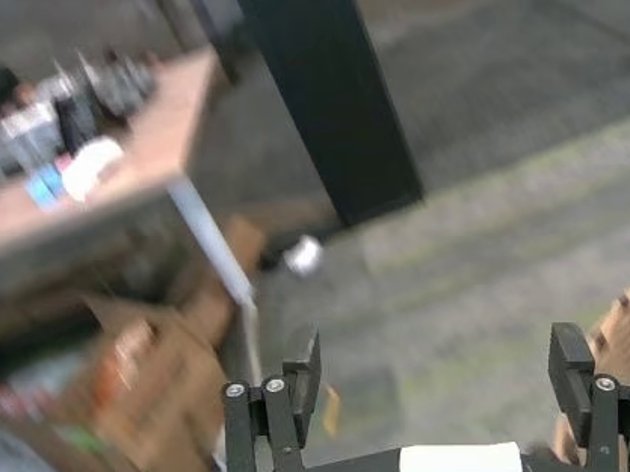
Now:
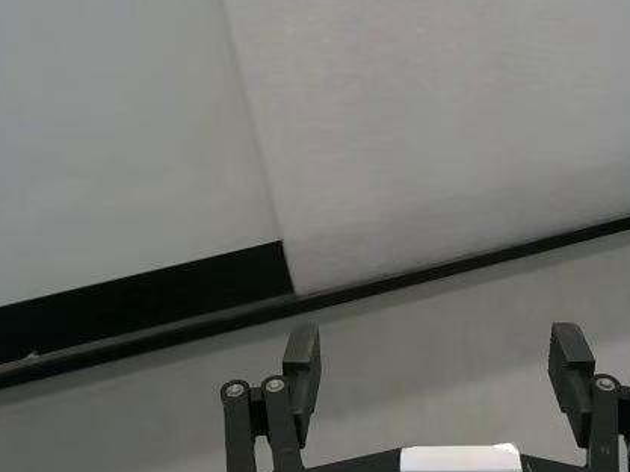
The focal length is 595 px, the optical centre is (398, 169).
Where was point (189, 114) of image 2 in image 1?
out of view
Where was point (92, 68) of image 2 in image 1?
out of view
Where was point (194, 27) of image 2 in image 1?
out of view
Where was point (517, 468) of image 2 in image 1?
on the gripper
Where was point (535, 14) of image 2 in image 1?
out of view
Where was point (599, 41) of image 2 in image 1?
out of view
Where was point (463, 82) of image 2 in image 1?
out of view
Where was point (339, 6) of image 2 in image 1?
out of view
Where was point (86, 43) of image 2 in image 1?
out of view
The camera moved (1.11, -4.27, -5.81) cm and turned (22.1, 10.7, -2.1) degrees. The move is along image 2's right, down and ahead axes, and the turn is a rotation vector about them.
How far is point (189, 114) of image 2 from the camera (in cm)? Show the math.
In image 1: out of view, so can't triangulate
Depth by eye ≈ 40.3 cm
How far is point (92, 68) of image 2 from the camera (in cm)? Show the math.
In image 1: out of view, so can't triangulate
Depth by eye ≈ 38.2 cm
